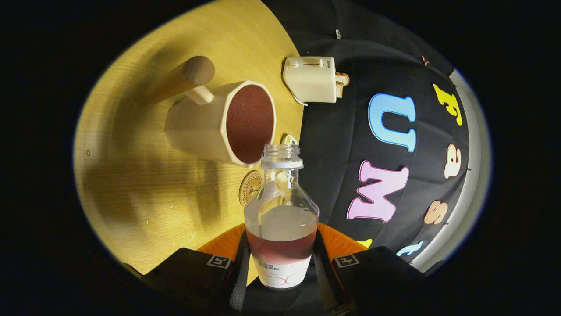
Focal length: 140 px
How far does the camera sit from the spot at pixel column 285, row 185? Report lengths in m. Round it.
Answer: approx. 0.10 m
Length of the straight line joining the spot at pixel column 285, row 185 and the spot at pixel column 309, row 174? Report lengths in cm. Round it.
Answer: approx. 61 cm
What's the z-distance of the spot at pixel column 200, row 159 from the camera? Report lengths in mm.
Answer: approx. 178 mm
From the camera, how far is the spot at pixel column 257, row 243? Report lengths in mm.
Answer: approx. 93 mm
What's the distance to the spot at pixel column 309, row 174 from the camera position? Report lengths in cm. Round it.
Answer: approx. 70 cm
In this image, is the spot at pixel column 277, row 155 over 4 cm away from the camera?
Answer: yes
